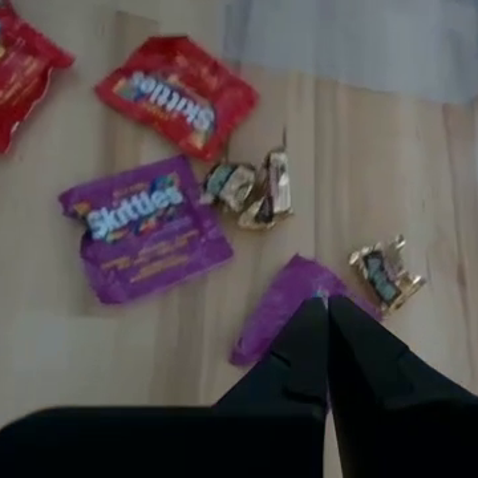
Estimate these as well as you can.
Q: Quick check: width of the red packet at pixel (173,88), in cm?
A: 7.9 cm
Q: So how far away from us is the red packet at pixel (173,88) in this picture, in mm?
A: 269 mm
